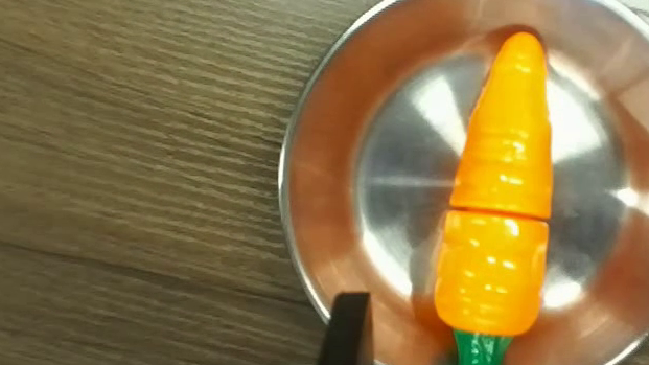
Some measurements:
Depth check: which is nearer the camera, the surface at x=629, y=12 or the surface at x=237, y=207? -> the surface at x=629, y=12
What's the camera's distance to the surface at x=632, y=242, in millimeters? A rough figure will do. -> 253 mm
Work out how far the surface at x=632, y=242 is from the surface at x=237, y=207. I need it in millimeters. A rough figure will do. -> 139 mm
